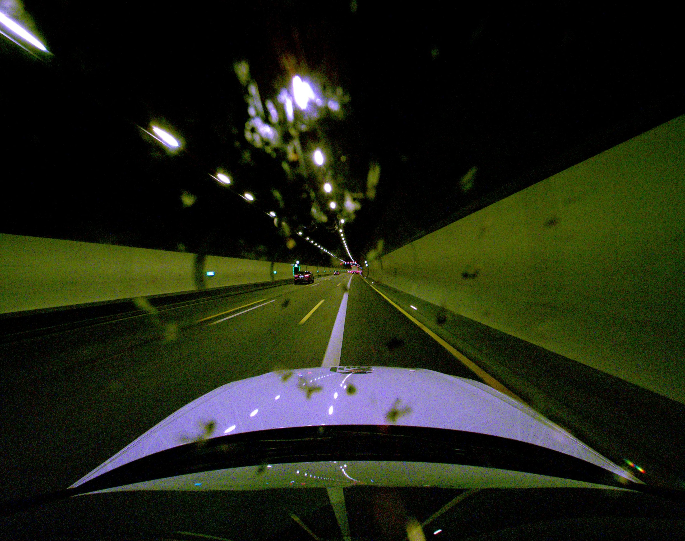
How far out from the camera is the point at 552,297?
15.1 ft

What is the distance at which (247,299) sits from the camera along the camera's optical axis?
1576 centimetres

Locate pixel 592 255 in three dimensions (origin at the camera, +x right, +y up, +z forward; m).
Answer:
(3.74, 0.20, 3.91)

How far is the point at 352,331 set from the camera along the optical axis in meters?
6.77

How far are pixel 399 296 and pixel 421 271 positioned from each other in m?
1.72

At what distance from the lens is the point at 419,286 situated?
43.7ft

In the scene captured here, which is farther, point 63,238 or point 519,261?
point 63,238

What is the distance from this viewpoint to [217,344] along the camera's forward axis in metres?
5.84

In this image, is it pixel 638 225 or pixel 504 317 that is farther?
pixel 504 317

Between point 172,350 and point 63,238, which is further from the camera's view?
point 63,238

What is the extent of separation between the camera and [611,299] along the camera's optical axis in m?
3.57

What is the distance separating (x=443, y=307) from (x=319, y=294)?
9326 millimetres

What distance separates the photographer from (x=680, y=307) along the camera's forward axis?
2.85 m

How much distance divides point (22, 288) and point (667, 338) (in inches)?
710

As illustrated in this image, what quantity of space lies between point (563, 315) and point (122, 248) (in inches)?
757

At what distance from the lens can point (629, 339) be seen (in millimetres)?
3265

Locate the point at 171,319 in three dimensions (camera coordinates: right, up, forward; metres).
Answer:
(-6.38, -1.81, 9.28)

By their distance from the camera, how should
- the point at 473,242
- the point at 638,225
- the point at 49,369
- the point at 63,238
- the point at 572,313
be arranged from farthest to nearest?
the point at 63,238
the point at 473,242
the point at 49,369
the point at 572,313
the point at 638,225

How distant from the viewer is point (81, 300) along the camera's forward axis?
40.2 ft

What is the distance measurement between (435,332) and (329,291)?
1416cm

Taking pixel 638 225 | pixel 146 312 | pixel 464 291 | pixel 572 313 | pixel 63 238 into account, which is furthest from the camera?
pixel 63 238

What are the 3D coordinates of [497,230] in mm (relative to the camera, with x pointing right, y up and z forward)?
(3712, 938, 6319)

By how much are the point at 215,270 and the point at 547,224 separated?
84.4 feet
